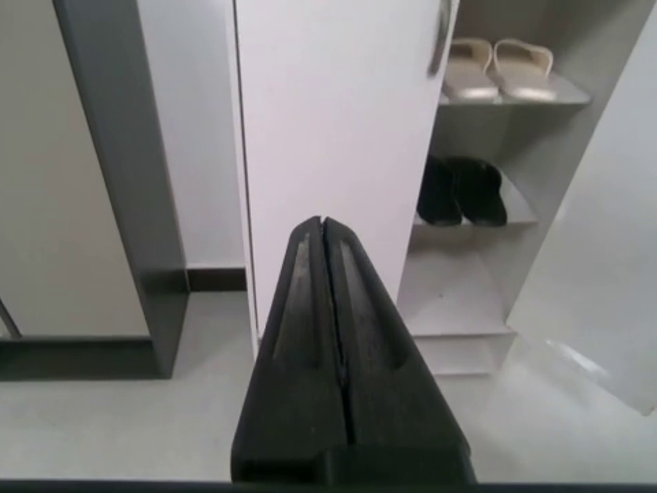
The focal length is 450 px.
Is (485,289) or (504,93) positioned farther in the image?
(485,289)

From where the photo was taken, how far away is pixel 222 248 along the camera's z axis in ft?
3.243

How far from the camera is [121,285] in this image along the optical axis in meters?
0.683

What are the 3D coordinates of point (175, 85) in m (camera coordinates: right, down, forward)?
(-0.262, -0.276, 0.760)

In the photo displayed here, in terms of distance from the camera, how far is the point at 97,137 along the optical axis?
0.531 metres

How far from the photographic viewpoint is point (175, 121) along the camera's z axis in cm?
79.7

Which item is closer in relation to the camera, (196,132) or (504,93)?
(504,93)

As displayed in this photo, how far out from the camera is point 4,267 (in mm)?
643

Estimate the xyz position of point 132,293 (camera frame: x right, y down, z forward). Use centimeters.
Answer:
(-31.3, 7.5, 69.6)

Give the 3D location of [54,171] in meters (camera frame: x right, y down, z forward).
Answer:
(-0.351, -0.096, 0.549)

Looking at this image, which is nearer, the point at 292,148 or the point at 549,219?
the point at 292,148

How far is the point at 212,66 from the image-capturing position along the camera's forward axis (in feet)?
2.451

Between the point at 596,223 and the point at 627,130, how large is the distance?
0.130 meters

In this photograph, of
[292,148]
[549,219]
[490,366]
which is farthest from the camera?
[490,366]

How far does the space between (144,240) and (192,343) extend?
30.4cm

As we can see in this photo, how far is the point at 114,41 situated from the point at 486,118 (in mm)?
630

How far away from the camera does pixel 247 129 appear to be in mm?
539

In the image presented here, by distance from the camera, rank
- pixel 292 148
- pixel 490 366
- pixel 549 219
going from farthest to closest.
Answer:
pixel 490 366 > pixel 549 219 > pixel 292 148

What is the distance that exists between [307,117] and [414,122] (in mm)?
131

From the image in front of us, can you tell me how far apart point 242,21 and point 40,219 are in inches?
15.31

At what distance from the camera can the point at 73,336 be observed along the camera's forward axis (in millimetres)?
753

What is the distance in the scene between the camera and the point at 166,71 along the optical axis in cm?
74.4

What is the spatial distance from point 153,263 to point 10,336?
28.2 centimetres
